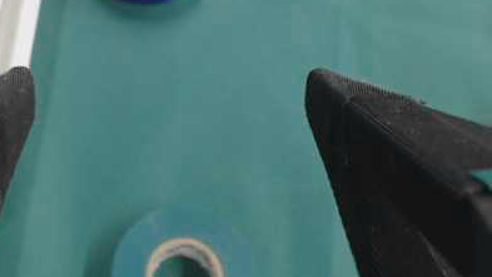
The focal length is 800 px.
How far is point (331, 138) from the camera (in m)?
0.15
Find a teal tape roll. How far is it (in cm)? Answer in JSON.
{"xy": [167, 233], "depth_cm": 40.1}
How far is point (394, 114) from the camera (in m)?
0.12
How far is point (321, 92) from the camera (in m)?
0.15
